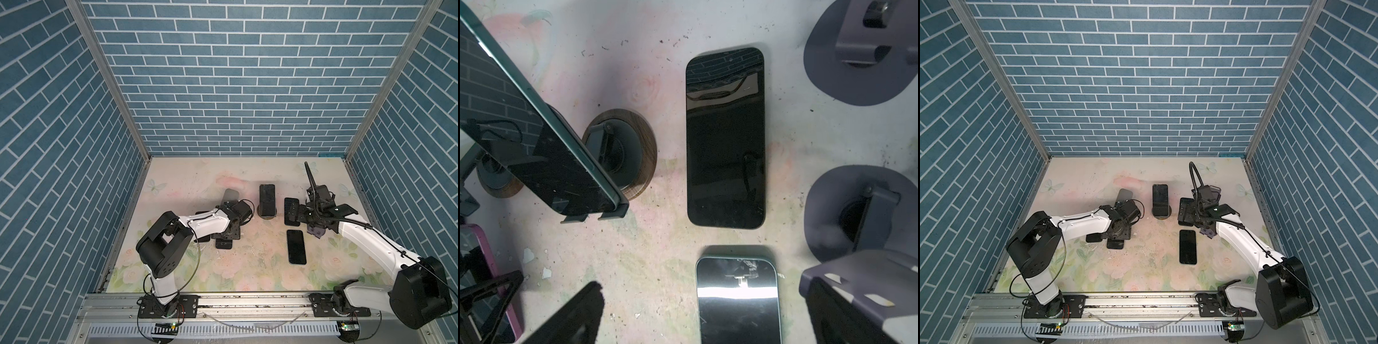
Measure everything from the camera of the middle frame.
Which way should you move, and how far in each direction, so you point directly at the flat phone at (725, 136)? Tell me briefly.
Slide 24 mm right and 26 mm up.
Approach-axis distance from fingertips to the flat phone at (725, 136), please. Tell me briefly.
122 mm forward.
